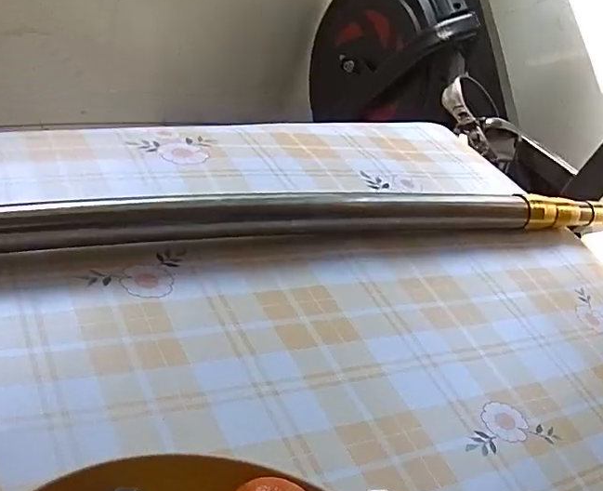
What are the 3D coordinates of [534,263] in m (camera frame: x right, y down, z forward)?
(0.187, 0.011, 0.538)

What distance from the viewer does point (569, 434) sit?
38.2 cm

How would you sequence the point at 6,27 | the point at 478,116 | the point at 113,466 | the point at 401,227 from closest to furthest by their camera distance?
the point at 113,466 → the point at 401,227 → the point at 478,116 → the point at 6,27

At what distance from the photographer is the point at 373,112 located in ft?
4.616

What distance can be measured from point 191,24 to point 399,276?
4.038ft

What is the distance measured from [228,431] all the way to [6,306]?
135 mm

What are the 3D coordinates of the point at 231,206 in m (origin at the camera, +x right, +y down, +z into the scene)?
(-0.043, -0.024, 0.429)

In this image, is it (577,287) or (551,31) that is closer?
(577,287)

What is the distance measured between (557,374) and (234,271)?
21.9 centimetres

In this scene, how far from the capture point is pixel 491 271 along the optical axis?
19.99 inches

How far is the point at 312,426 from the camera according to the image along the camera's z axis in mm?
334

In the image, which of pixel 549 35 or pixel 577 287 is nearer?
pixel 577 287

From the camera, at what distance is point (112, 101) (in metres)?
1.543

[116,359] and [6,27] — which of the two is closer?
[116,359]

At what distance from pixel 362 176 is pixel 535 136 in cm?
93.7

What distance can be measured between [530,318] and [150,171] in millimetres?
288

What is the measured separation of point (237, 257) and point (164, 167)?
0.358 feet

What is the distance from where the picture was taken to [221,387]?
13.32 inches

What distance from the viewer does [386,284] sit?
454mm

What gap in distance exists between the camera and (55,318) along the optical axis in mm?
344

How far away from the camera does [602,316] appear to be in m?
0.508

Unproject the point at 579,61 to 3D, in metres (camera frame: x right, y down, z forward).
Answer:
(0.569, -0.388, 1.319)

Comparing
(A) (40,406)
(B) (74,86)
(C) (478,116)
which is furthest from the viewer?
(B) (74,86)
